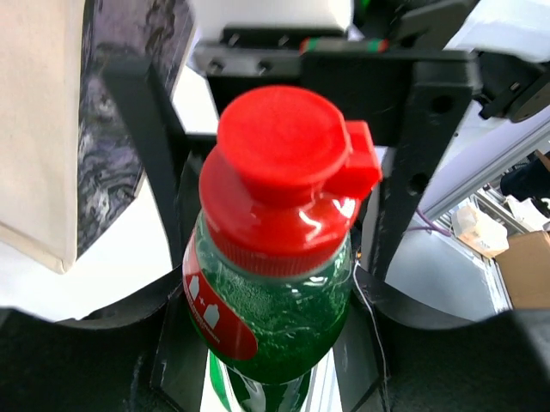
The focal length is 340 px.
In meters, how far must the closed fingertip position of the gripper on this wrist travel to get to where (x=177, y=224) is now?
0.046

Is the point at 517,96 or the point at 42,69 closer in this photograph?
the point at 42,69

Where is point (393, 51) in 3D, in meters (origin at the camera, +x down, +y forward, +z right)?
(-0.055, 0.116, 0.041)

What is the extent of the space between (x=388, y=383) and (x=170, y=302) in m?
0.052

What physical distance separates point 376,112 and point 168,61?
26.8 cm

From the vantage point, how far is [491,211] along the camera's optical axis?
117.1 centimetres

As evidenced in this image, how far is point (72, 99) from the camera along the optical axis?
9.75 inches

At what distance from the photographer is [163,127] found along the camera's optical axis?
0.137m

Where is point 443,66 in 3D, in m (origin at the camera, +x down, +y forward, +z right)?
(-0.048, 0.110, 0.055)

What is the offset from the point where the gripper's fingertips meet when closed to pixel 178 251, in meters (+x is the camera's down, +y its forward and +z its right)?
(0.001, 0.010, -0.045)

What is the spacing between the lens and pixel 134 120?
13.5 cm

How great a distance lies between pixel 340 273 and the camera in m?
0.088

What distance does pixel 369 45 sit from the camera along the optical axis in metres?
0.117

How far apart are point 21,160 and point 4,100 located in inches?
2.01

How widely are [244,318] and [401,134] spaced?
0.283ft

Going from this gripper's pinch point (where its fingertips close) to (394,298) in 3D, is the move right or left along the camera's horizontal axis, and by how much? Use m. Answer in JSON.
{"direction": "right", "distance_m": 0.033}

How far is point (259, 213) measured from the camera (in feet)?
0.228

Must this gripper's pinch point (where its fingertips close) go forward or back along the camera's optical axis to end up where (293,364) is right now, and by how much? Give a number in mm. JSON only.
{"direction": "back", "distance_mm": 59}

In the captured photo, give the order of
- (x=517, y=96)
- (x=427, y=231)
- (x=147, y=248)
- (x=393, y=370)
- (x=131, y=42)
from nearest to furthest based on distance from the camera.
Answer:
(x=393, y=370) → (x=131, y=42) → (x=517, y=96) → (x=147, y=248) → (x=427, y=231)

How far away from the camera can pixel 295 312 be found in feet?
0.271

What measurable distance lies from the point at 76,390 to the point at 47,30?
0.833 ft

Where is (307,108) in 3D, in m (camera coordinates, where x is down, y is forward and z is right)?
(-0.021, 0.070, 0.006)

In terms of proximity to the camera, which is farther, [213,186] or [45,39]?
[45,39]

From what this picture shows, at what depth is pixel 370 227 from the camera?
15.4 centimetres

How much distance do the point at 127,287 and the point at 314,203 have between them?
14.95 inches

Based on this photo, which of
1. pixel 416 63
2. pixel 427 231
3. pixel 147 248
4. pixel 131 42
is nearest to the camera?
pixel 416 63

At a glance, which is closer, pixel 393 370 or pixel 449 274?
pixel 393 370
